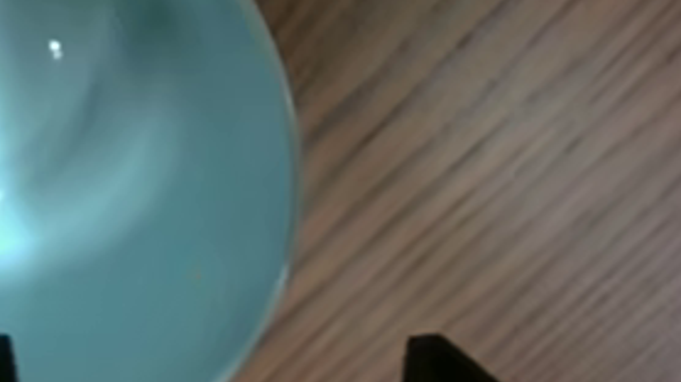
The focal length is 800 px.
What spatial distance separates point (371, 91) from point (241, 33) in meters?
0.030

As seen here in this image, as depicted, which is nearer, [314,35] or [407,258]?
[314,35]

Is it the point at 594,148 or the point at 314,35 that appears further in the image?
the point at 594,148

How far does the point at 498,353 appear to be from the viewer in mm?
204

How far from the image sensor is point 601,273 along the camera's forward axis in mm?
196

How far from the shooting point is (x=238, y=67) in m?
0.144

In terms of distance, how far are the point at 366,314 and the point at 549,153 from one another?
54 mm

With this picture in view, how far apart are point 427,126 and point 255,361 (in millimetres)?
70

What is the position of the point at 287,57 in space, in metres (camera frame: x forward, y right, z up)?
(0.151, -0.010, 0.026)

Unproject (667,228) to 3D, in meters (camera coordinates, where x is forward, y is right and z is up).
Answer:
(0.193, 0.071, -0.007)

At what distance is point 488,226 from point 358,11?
0.060 m

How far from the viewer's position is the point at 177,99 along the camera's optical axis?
15.0 cm

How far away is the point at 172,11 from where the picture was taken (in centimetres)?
13.9

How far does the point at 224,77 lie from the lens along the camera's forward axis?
0.145 meters

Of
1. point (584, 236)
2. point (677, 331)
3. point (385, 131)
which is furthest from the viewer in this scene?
point (677, 331)

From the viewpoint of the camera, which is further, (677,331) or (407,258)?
(677,331)

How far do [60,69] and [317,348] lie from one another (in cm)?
9.0

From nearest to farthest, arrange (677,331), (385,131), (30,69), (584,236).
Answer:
1. (30,69)
2. (385,131)
3. (584,236)
4. (677,331)

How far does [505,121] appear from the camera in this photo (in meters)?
0.169

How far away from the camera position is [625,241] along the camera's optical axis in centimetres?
19.2

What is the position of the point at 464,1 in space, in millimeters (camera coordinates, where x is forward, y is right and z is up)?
(153, 23, 36)

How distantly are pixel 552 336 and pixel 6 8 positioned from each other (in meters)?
0.145

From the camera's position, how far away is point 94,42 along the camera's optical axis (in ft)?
0.462
